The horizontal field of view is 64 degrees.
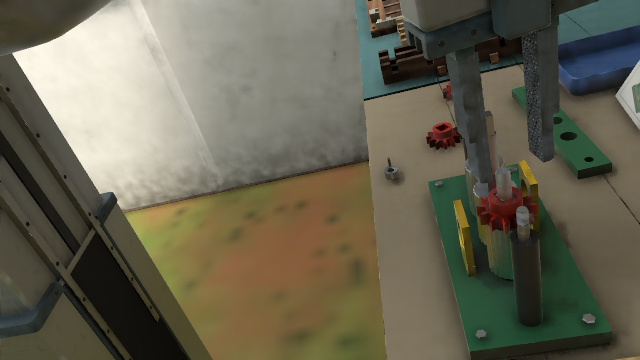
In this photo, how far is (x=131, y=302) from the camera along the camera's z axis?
2.357ft

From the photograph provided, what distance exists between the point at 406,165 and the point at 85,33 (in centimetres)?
177.0

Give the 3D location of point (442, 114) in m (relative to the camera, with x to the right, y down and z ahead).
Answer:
(0.221, -0.118, 0.923)

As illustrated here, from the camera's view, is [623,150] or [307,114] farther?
[307,114]

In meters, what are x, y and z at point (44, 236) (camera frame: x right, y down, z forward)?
(-0.316, 0.065, 0.588)

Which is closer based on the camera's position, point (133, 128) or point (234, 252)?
point (234, 252)

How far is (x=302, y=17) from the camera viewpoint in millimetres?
2024

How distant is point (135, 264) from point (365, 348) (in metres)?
0.965

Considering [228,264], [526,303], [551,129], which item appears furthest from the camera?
[228,264]

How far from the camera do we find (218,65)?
7.048 ft

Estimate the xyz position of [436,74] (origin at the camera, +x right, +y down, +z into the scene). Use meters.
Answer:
(0.242, -0.219, 1.064)

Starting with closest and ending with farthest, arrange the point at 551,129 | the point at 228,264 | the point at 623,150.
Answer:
the point at 551,129
the point at 623,150
the point at 228,264

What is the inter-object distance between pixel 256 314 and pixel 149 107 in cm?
107.4

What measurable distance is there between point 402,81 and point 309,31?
107.1 cm

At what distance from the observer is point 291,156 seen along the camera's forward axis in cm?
239.0

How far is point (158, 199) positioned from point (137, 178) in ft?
0.488

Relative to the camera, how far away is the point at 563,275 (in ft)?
1.767

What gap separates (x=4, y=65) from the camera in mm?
582

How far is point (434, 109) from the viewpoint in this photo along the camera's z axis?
0.946m

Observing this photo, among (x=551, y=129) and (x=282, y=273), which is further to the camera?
(x=282, y=273)

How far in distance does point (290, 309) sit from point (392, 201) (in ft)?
3.590

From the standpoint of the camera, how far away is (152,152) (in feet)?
7.882

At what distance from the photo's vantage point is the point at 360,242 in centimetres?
193.1
